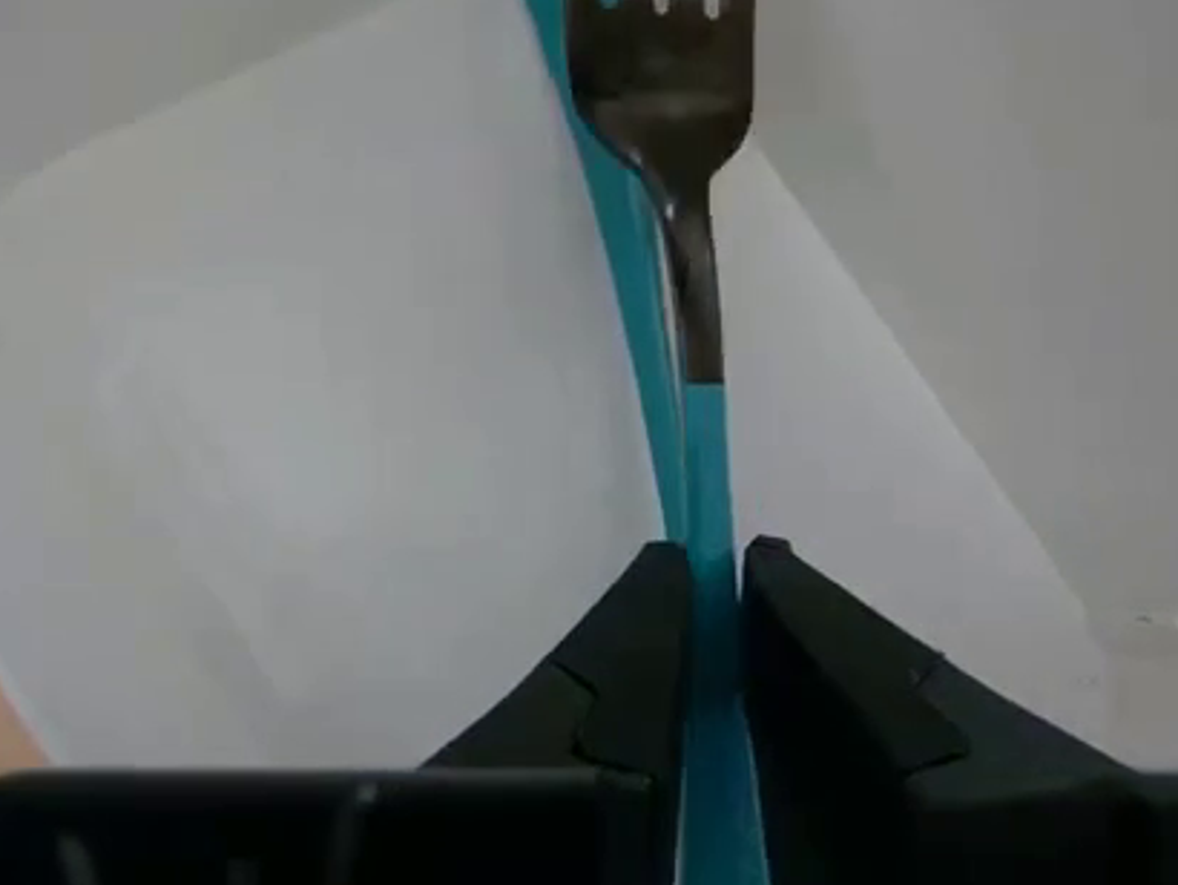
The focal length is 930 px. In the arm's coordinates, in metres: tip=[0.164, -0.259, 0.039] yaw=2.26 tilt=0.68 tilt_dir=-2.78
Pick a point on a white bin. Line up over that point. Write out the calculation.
White bin: at (165, 271)
Where the gripper would land: (642, 600)
Offset right in the image ≈ -0.075 m
Offset up in the image ≈ 0.047 m
Image right, in the arm's axes = (cos(yaw), sin(yaw)) = (cos(2.26), sin(2.26)) = (-0.636, 0.772)
Image up, in the arm's axes = (-sin(yaw), cos(yaw)) = (-0.772, -0.636)
Move = offset right × image right + offset up × image up = -0.075 × (-0.636, 0.772) + 0.047 × (-0.772, -0.636) = (0.011, -0.088) m
Target = tip + move = (0.164, -0.259) + (0.011, -0.088) = (0.175, -0.347) m
Length of the move = √(0.011² + (-0.088)²) = 0.089 m
Lined up before moving (within 0.02 m)? 0.089 ≥ 0.02, so no
